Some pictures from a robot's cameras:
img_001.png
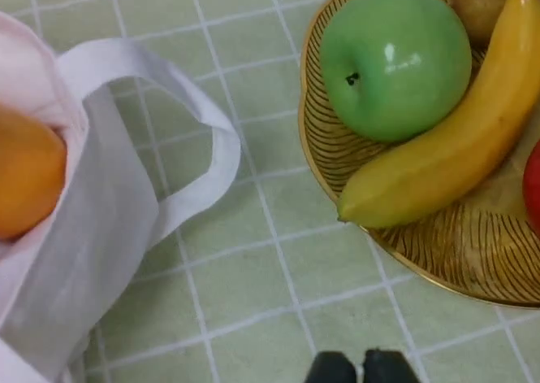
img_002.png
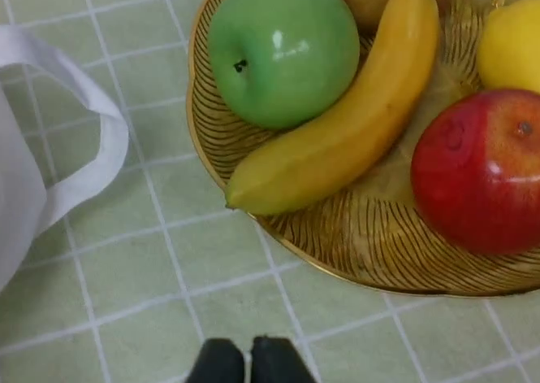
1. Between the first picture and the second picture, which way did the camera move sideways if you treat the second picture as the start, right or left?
left
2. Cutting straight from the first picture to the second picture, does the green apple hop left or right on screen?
left
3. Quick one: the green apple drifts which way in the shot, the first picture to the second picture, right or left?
left
